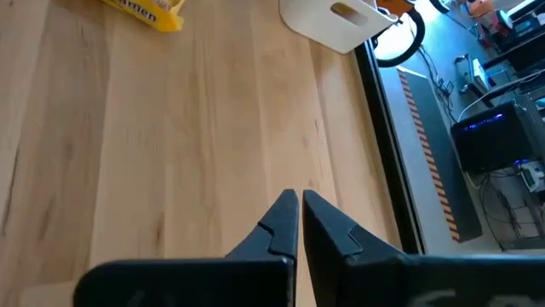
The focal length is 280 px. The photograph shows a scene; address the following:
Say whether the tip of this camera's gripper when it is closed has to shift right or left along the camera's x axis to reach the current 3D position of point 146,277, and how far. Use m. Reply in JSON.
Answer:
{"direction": "left", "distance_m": 0.028}

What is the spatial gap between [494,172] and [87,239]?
3287 mm

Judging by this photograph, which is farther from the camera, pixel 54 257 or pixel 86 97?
pixel 86 97

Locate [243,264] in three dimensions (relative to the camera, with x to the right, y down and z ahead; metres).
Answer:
(-0.005, 0.015, 0.036)

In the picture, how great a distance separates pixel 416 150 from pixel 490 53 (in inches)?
122.27

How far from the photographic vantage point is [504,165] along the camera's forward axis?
2257mm

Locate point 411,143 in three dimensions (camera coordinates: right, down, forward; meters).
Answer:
(1.020, -0.080, 2.101)

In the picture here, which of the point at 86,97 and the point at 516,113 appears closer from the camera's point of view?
the point at 86,97

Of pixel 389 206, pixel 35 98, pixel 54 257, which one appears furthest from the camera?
pixel 389 206

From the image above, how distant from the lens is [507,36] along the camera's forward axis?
379.2 centimetres

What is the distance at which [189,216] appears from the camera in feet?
0.70

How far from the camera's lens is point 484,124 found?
242.3 centimetres

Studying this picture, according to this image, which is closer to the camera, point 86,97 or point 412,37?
point 86,97

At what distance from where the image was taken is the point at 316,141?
0.32 m

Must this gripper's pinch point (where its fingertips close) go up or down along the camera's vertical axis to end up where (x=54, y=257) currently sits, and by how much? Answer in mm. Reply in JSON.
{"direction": "down", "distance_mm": 43}

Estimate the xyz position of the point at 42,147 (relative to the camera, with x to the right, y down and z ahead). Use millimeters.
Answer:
(-153, -4, 176)

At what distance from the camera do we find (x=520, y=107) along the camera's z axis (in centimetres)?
228.3

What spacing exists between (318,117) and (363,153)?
78 mm

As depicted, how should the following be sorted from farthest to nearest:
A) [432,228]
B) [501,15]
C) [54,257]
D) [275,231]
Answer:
1. [501,15]
2. [432,228]
3. [54,257]
4. [275,231]

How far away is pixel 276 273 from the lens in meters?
0.04

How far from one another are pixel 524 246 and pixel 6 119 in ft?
11.26

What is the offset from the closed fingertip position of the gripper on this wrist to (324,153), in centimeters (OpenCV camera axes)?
(4.3, -1.9, 20.9)

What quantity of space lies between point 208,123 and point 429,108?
8.796ft

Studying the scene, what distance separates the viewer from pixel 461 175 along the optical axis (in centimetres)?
238.5

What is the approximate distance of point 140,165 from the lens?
0.20 meters

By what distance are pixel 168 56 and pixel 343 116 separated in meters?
0.22

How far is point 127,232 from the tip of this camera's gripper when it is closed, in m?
0.14
